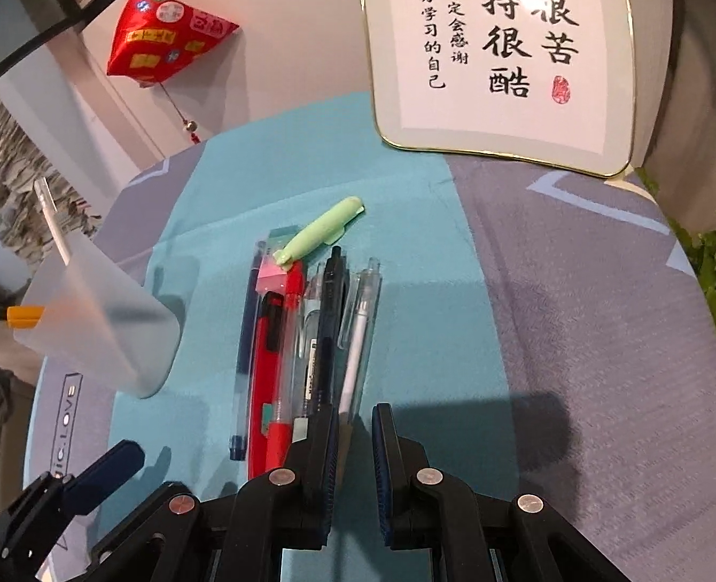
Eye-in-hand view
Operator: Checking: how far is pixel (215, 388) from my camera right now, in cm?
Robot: 16.6
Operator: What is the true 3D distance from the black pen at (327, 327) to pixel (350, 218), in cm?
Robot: 7.6
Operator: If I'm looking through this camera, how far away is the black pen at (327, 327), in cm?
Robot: 15.6
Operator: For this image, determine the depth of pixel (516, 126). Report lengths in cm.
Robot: 18.8
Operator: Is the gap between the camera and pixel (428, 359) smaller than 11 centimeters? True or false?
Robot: False
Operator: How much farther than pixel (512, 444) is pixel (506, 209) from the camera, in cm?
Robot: 6.6
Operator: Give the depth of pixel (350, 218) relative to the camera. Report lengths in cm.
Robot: 20.0
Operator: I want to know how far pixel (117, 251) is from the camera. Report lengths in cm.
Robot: 28.3
